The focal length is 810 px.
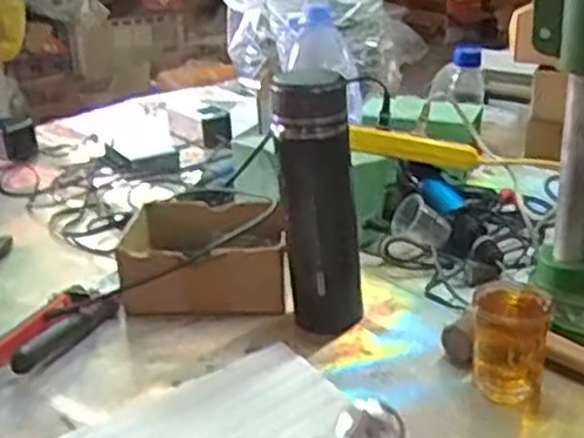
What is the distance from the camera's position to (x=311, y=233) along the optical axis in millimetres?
700

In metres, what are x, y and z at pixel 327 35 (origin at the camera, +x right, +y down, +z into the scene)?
(0.043, -0.221, 0.970)

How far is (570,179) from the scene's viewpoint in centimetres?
70.9

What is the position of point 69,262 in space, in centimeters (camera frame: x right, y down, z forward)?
(-24.0, 4.7, 89.5)

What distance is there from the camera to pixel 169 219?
2.775ft

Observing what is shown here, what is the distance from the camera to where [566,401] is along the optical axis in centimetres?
61.8

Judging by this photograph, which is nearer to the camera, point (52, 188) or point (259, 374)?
point (259, 374)

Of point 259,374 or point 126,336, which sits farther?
point 126,336

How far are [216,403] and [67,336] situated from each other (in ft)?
0.54

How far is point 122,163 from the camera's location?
114.9cm

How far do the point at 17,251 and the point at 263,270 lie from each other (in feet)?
1.11

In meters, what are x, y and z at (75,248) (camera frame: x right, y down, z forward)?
(-0.242, 0.033, 0.926)

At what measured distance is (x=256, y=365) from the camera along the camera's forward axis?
0.68 meters

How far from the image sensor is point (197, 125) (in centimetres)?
129.3

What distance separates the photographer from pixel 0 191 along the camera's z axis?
1.10 m

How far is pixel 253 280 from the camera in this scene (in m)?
0.75

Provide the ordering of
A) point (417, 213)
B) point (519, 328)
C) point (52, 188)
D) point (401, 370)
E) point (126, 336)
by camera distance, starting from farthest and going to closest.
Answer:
point (52, 188), point (417, 213), point (126, 336), point (401, 370), point (519, 328)

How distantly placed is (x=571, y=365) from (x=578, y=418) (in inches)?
2.22

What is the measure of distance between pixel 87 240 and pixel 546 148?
2.091ft

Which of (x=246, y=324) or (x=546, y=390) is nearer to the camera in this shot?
(x=546, y=390)

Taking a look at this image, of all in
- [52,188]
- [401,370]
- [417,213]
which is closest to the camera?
[401,370]

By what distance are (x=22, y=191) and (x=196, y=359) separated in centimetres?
49.8

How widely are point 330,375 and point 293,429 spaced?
80 millimetres
